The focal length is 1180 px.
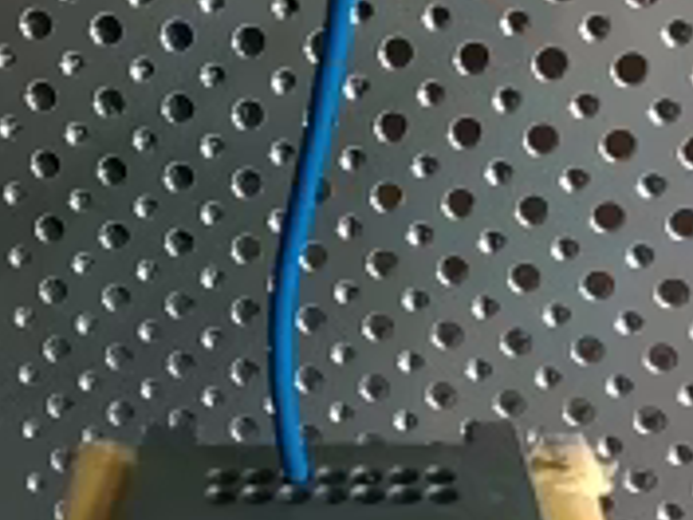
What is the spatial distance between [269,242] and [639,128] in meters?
0.106

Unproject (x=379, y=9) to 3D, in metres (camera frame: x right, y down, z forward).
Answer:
(0.008, -0.063, 0.304)

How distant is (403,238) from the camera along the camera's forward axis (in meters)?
0.334

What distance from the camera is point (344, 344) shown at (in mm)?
349

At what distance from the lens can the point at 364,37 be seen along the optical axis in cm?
31.0

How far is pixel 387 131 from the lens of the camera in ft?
1.068

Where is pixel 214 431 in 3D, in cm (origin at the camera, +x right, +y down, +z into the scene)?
(-4.1, 5.4, 36.7)

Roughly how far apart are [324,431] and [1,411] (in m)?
0.105

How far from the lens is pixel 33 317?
362 millimetres

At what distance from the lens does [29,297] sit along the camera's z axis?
359mm

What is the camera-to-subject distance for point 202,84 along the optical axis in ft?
1.057

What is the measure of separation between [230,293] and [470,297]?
0.070 m

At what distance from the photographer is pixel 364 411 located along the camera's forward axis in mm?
356

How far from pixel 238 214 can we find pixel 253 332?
0.037m
